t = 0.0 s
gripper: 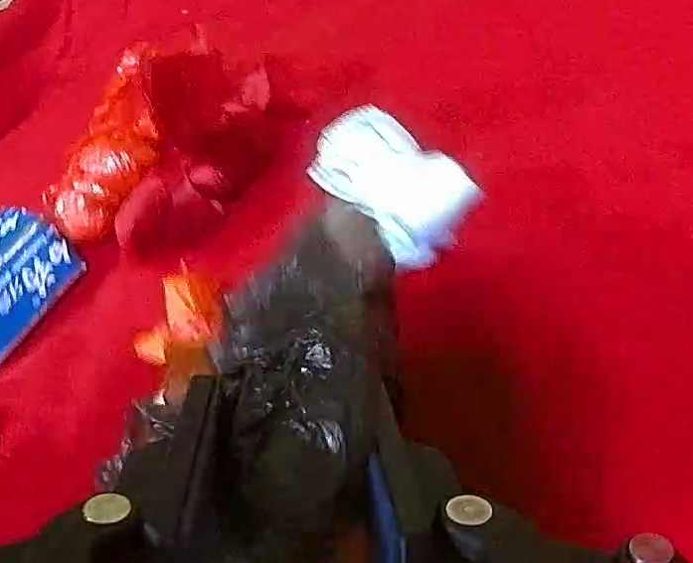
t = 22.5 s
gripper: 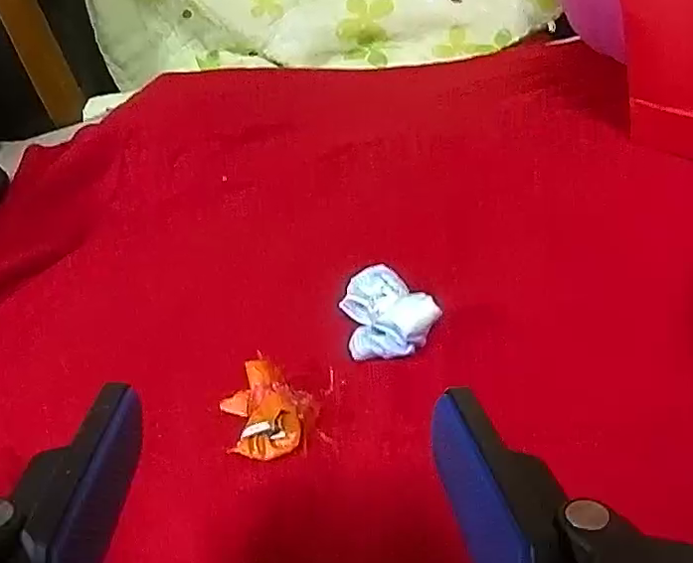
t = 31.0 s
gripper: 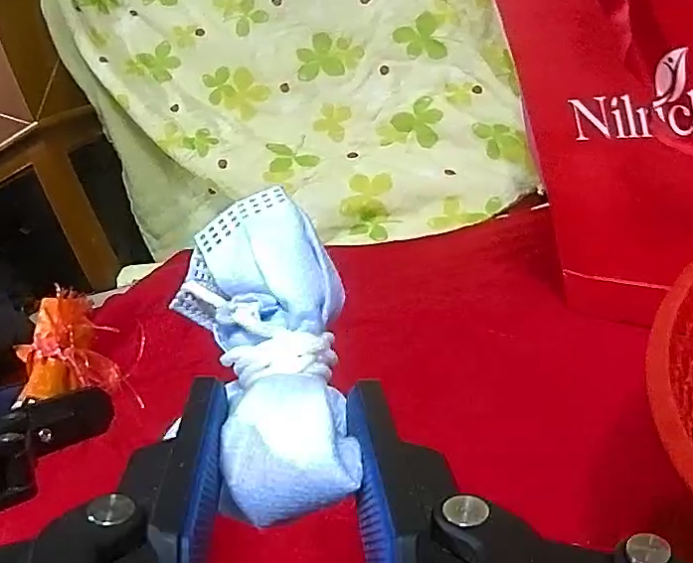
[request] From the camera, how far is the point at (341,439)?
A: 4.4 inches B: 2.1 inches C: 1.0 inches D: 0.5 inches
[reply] A: 4.4 inches
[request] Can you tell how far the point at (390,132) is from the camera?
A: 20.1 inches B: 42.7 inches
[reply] B: 42.7 inches
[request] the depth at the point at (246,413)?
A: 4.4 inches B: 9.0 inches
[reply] A: 4.4 inches
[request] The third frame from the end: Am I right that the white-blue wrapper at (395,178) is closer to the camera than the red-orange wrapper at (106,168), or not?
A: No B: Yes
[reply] B: Yes
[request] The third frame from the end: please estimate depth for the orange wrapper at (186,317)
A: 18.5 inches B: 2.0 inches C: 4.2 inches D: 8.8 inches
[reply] D: 8.8 inches
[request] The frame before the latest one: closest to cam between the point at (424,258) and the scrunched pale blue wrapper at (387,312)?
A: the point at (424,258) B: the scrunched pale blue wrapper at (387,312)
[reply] B: the scrunched pale blue wrapper at (387,312)
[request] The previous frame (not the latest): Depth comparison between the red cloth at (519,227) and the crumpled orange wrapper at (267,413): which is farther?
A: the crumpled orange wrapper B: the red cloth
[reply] B: the red cloth
